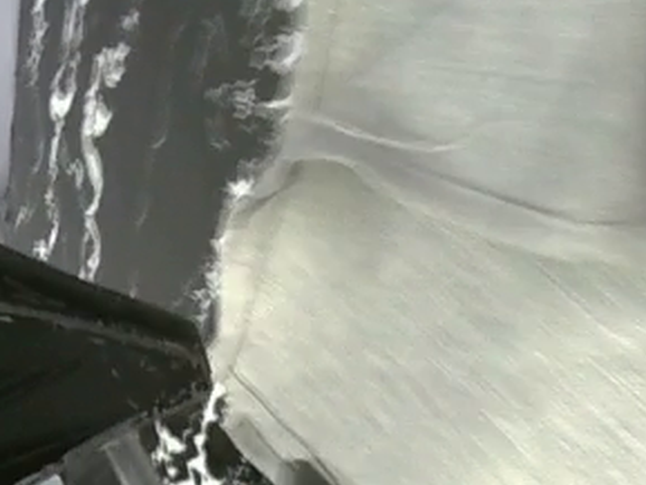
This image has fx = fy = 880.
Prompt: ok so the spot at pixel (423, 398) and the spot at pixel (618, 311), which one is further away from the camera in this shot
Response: The farther one is the spot at pixel (423, 398).

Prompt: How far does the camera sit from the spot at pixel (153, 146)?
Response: About 15.1 inches.

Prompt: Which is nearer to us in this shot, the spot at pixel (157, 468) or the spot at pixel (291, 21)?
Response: Closer: the spot at pixel (291, 21)

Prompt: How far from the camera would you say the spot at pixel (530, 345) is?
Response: I'd estimate 9.4 inches.

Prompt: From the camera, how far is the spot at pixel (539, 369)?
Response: 9.3 inches from the camera.

